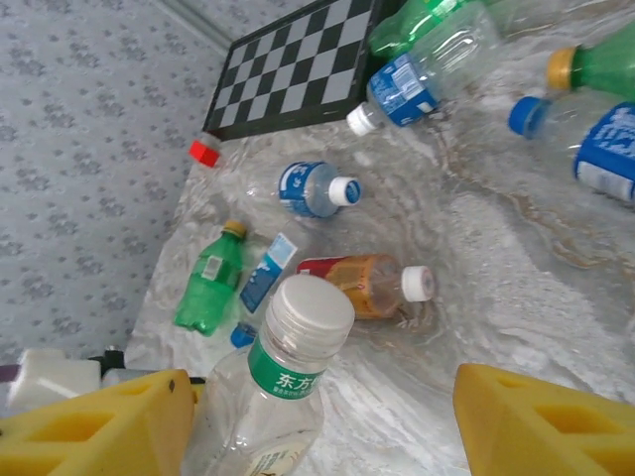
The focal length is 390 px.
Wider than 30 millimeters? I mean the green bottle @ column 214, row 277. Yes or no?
yes
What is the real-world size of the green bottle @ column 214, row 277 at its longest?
158 millimeters
